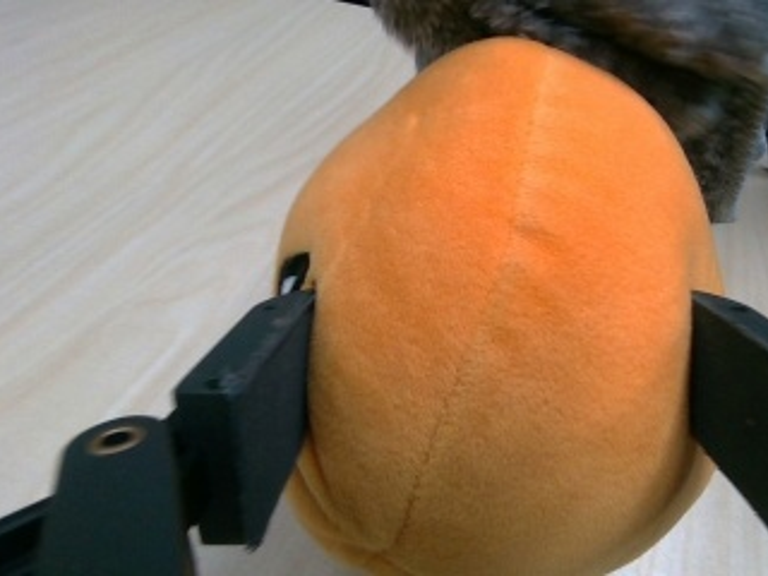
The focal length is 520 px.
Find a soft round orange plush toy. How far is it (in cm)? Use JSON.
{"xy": [500, 226], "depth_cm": 7.5}
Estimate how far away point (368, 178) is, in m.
0.09
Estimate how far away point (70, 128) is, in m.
0.27
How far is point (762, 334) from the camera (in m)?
0.08
